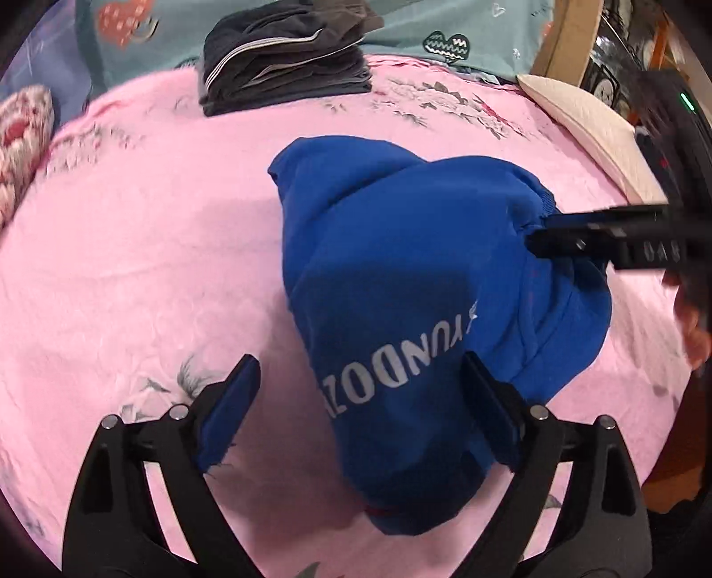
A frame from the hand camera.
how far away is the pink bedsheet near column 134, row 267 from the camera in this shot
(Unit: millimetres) 149 mm.
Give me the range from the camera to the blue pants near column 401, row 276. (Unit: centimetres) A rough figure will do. 10 cm.
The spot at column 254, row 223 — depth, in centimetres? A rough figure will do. 18 cm.
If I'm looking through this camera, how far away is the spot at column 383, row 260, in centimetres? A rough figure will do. 11 cm.
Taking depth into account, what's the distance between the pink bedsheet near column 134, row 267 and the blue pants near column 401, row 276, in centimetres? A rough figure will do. 18 cm.
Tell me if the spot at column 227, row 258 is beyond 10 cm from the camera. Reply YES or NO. YES.
